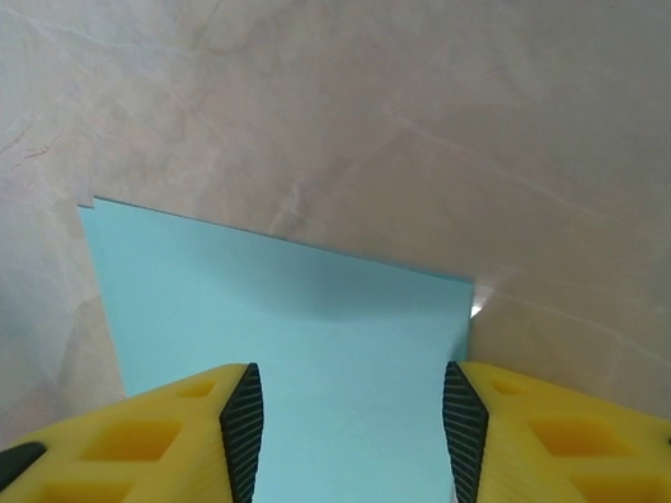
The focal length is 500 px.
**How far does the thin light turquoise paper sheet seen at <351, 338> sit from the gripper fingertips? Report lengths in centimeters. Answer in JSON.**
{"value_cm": 1.2}

